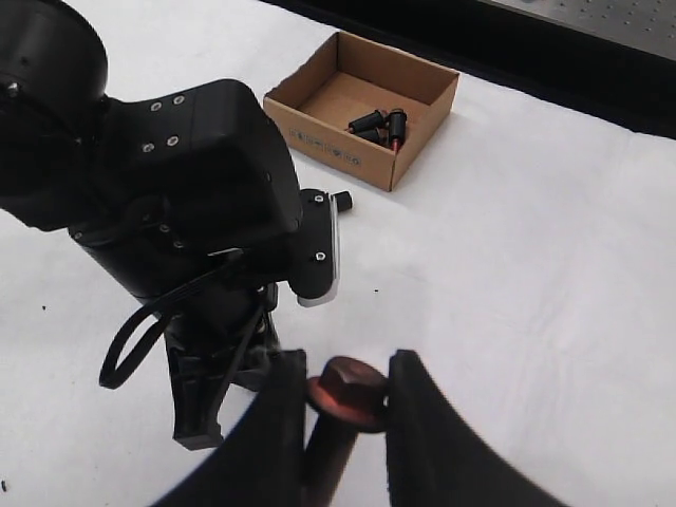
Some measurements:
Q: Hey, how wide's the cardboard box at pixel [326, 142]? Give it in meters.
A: 0.164 meters
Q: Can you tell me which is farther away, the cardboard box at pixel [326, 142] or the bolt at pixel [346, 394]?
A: the cardboard box
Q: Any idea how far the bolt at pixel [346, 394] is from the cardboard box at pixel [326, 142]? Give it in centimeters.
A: 42.6 centimeters
